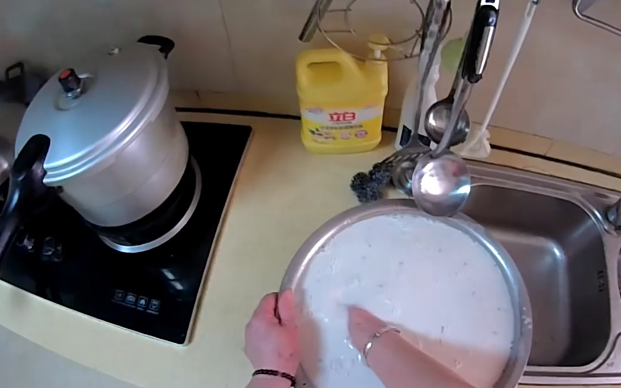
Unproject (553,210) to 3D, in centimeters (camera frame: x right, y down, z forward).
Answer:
(52.8, 2.7, 72.4)

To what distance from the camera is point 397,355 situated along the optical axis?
0.393 metres

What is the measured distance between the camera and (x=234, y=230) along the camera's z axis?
2.200 ft

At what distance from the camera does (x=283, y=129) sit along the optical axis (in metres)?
0.770

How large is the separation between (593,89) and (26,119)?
3.183 feet

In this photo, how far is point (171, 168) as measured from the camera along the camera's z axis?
1.847 feet

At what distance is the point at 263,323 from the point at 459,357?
0.257 m

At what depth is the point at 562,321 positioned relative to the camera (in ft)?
2.258

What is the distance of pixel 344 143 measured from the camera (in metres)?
0.700

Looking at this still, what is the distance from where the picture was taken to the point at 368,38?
0.532m

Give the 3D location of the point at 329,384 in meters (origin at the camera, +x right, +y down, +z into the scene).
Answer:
(0.021, 0.238, 0.444)

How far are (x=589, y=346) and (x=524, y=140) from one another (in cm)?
43.8

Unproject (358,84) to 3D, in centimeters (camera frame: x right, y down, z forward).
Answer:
(7.3, -17.4, 59.2)

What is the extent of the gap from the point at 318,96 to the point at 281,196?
0.647 ft

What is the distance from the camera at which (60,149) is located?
43.3 cm

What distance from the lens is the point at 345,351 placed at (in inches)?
18.10

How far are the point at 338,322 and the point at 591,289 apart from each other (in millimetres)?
551
